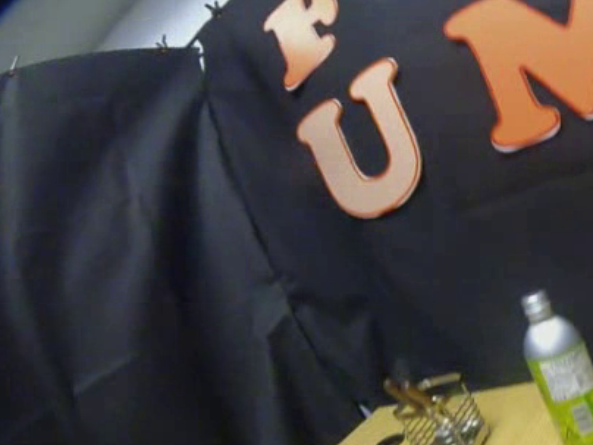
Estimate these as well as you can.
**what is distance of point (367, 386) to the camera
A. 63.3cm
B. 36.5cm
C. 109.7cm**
C

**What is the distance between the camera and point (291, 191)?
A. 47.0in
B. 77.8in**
A

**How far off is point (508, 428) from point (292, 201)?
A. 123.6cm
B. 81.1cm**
B

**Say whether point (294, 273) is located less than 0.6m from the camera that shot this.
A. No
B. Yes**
A

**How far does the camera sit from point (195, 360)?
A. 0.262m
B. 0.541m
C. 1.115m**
C

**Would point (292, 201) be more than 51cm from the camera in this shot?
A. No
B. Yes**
B

